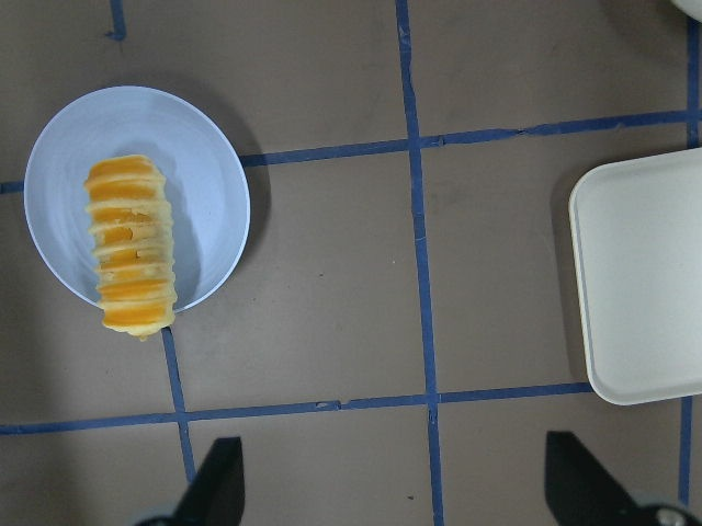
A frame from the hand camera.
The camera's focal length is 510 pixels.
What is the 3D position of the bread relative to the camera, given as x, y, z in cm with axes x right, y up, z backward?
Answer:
[-18.6, 4.5, -42.1]
